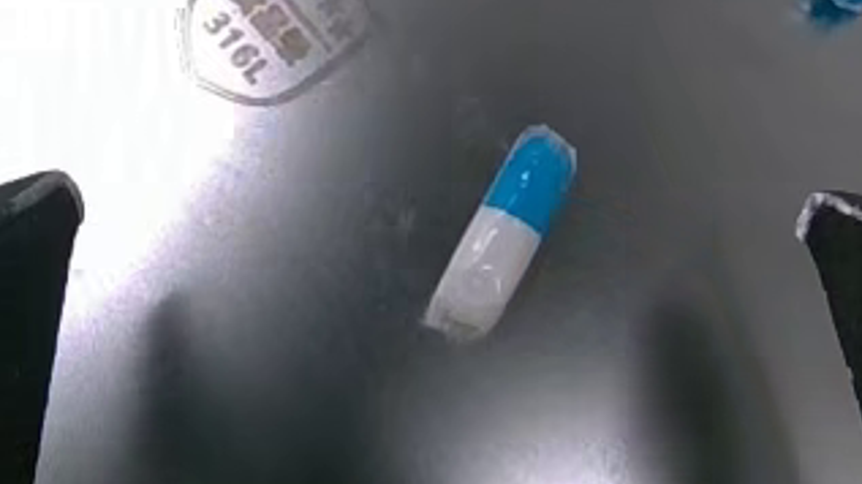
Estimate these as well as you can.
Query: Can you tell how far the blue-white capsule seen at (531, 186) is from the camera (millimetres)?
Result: 128 mm
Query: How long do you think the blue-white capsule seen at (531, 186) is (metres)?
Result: 0.027 m
